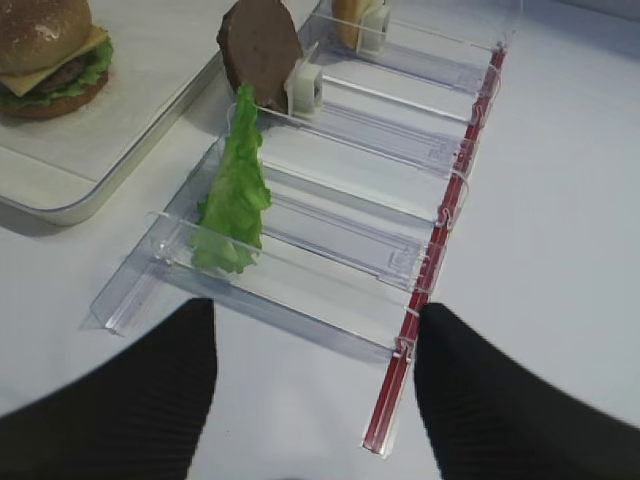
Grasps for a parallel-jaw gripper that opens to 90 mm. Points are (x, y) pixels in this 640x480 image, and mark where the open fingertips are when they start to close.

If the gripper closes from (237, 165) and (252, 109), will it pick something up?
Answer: No

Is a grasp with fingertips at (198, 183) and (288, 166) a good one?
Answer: Yes

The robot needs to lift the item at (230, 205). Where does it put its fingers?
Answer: [[203, 173], [281, 165]]

